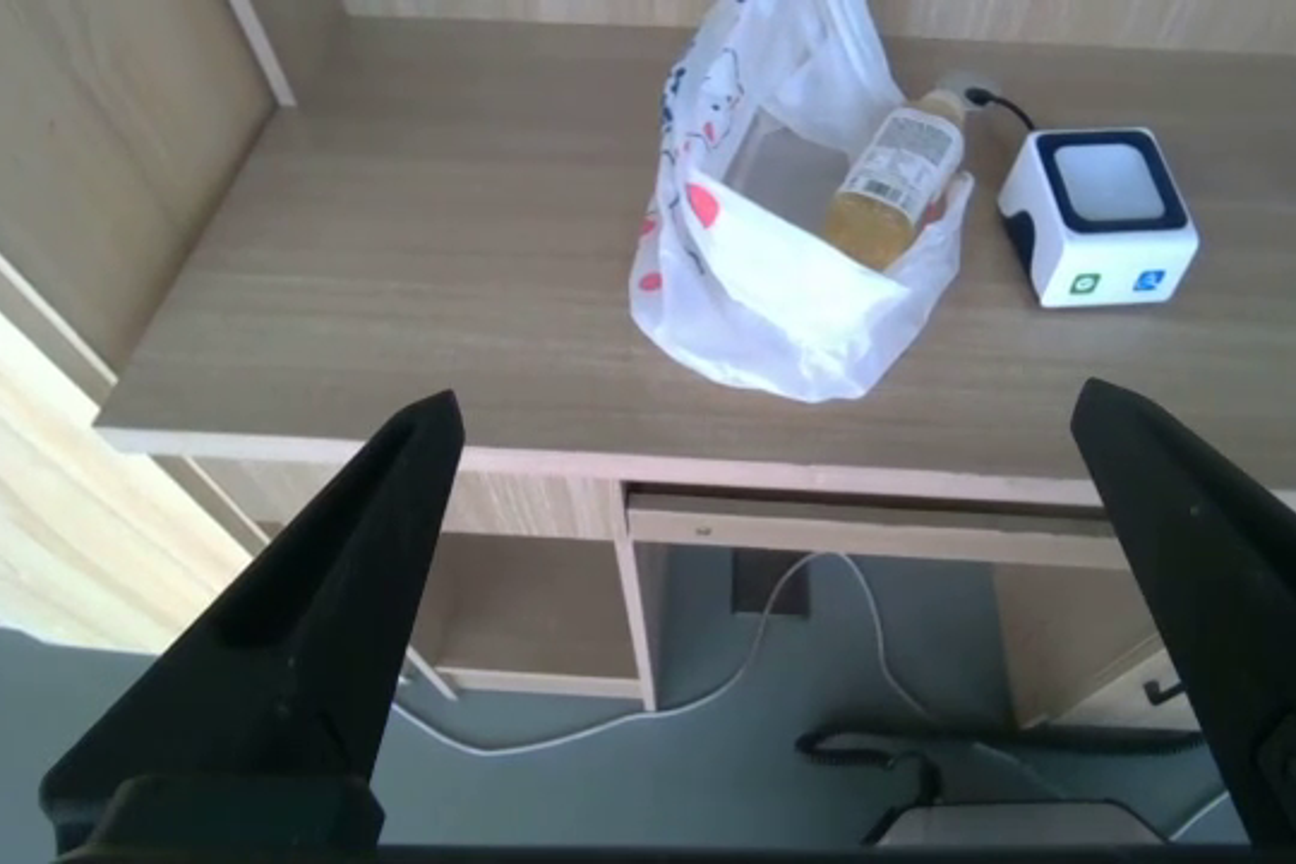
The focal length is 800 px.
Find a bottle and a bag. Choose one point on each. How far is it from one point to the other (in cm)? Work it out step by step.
Bottle: pixel (913, 157), depth ≈ 54.7 cm
Bag: pixel (790, 322), depth ≈ 45.8 cm
Gap across the image ≈ 16.1 cm
Depth gap = 54.7 − 45.8 = 8.9 cm
Straight-line distance = √(gap across the image² + depth gap²) = √(16.1² + 8.9²) = 18.4 cm
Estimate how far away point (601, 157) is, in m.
0.636
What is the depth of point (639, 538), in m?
0.609
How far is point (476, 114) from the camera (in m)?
0.665
